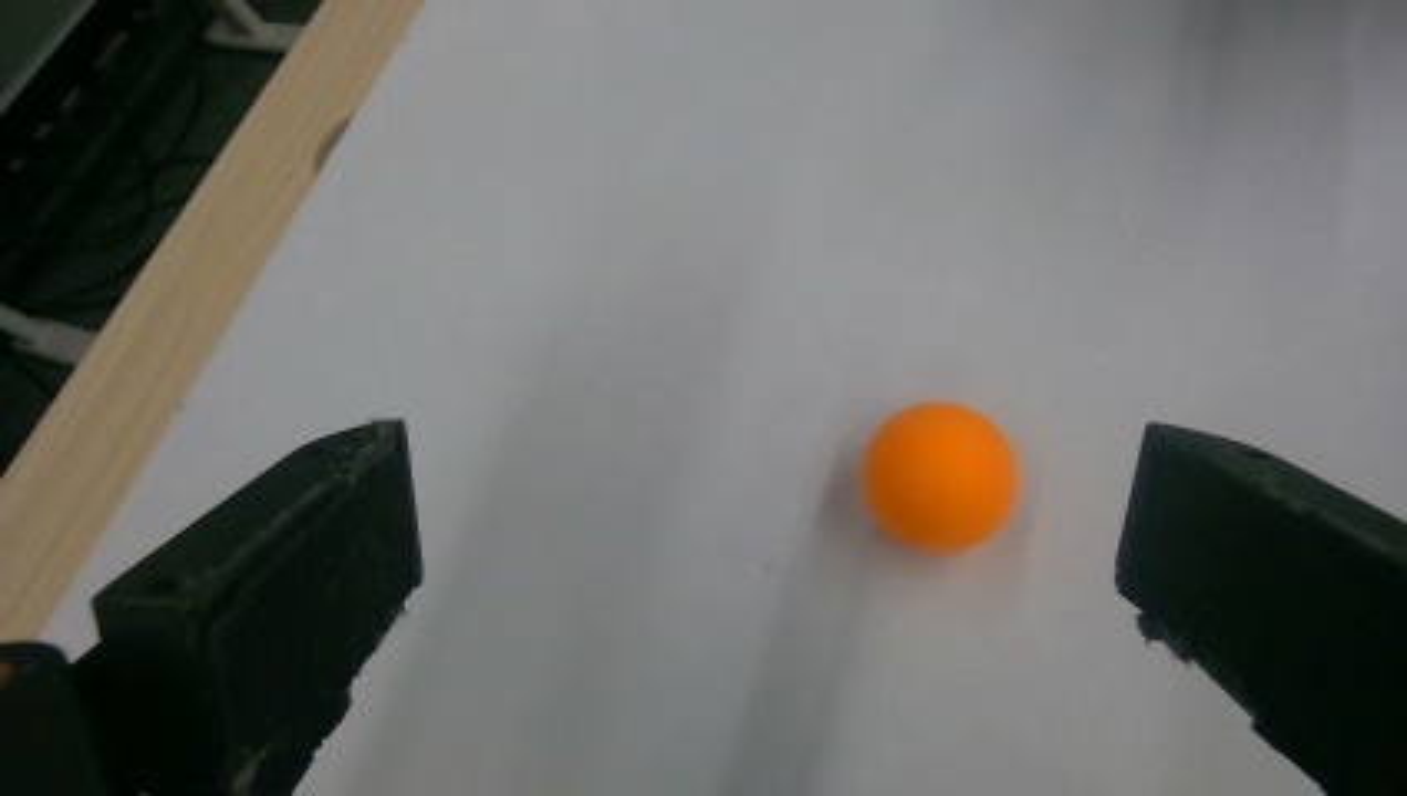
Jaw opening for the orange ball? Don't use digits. Thirty-eight millimetres
